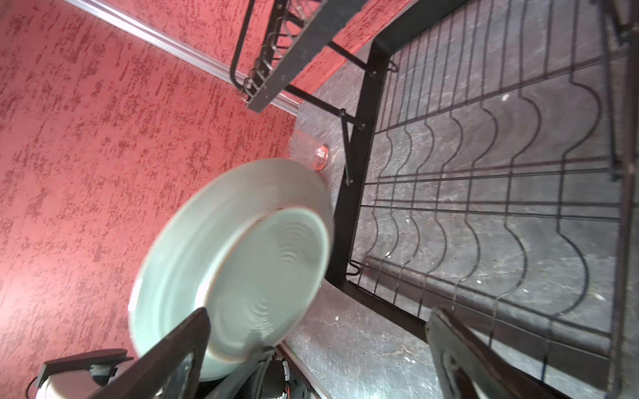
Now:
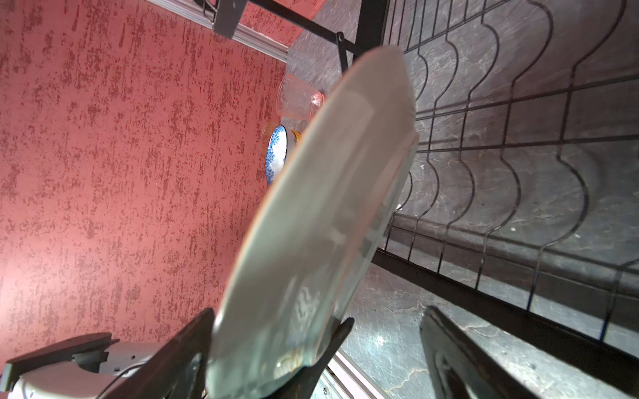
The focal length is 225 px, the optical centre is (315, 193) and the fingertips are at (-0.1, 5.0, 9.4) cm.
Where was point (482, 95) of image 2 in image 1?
[453, 168]
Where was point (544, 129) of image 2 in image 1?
[498, 202]
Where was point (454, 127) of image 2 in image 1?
[433, 191]
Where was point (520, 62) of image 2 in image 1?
[479, 148]
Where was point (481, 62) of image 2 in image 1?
[452, 143]
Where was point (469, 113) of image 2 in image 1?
[443, 181]
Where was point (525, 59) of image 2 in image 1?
[482, 146]
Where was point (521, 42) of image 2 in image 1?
[480, 133]
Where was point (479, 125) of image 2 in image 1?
[452, 192]
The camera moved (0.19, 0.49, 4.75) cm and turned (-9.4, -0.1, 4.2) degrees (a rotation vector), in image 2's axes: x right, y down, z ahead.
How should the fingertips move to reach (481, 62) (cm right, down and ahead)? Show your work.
Match in image 1: (452, 143)
Lens distortion: small, but non-square pixels can throw off triangulation
Estimated depth ≈ 22.0 cm
Right of the camera ≈ 16.2 cm
Down from the camera ≈ -12.1 cm
Offset = (right, down, depth) − fingertips = (16.2, -12.1, 22.0) − (-0.1, 5.0, 9.4) = (16.3, -17.1, 12.6) cm
Between the fingers? no
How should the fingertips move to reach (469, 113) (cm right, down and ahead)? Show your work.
Match in image 1: (443, 181)
Lens distortion: small
With the camera's turn undone = (443, 181) rotated by (9.4, 0.1, -4.2) degrees = (444, 134)
Shift in x = 444 − 469 = -25 px
Pixels from centre = 444 − 315 = 129 px
Depth = (focal length × move right − pixels from centre × move ahead) ÷ shift = (225 × 0.19 − 129 × 4.75) ÷ (-25) = (42.75 − 612.75) ÷ (-25) = -570 ÷ (-25) = 22.8 cm
Right of the camera ≈ 15.6 cm
Down from the camera ≈ -7.7 cm
Offset = (right, down, depth) − fingertips = (15.6, -7.7, 22.8) − (-0.1, 5.0, 9.4) = (15.7, -12.7, 13.4) cm
Between the fingers? no
